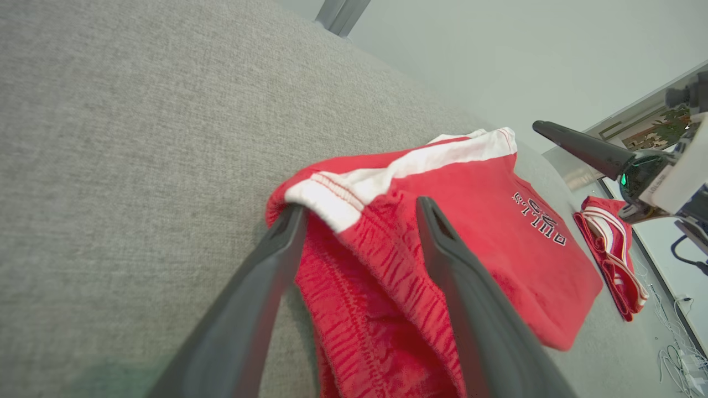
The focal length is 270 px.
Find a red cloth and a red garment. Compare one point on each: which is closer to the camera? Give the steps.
Red cloth: at (605, 231), depth ~ 41.0 cm
Red garment: at (374, 300), depth ~ 11.4 cm
Compare the depths: 11.4 < 41.0
Closer to the camera: red garment
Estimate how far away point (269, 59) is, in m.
0.176
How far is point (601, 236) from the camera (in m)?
0.407
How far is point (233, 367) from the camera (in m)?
0.054
